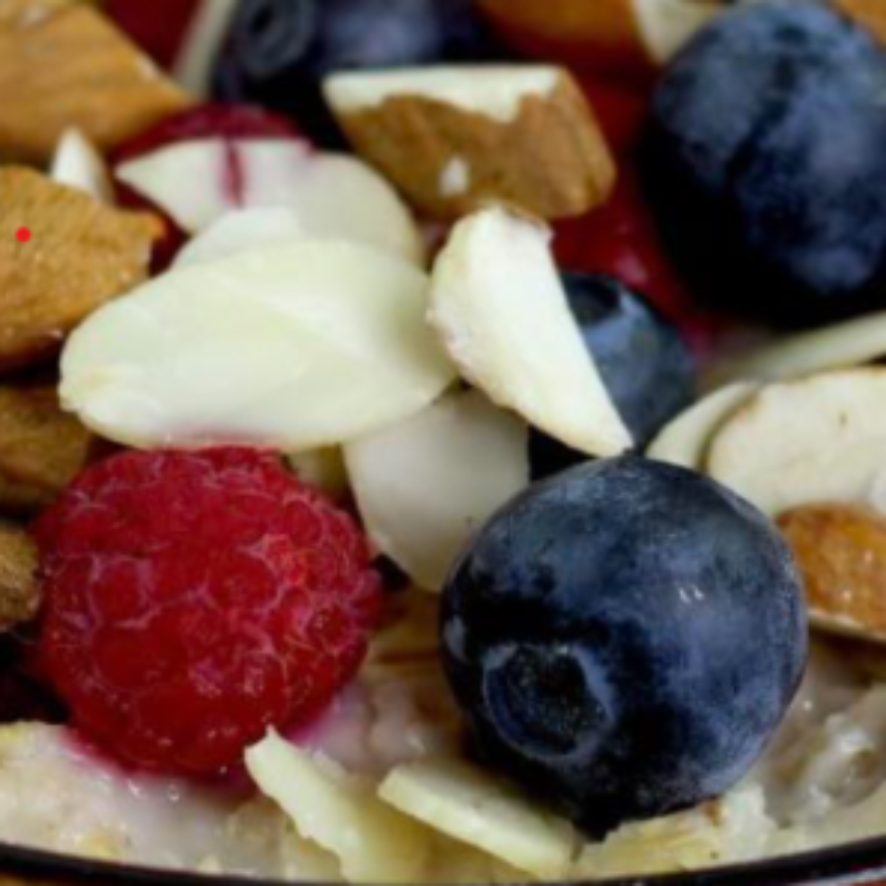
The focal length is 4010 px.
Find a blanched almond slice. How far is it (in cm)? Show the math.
Pixel: (258, 350)
Endpoints: (61, 377), (428, 329)
Apparent size = √((428 - 61)² + (377 - 329)²) = 370 px
True size ≈ 1.8 cm
Distance from the camera = focal length × true size / apparent size = 4010 × 1.8 / 370 = 19.5 cm
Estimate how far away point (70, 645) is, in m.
0.185
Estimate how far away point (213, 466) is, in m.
0.188
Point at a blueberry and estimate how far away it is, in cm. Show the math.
Pixel: (624, 639)
Endpoints: (475, 747), (771, 529)
Apparent size = √((771 - 475)² + (747 - 529)²) = 368 px
True size ≈ 1.6 cm
Distance from the camera = focal length × true size / apparent size = 4010 × 1.6 / 368 = 17.4 cm
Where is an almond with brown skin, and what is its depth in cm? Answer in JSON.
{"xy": [31, 79], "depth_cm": 21.6}
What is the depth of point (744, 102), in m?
0.204
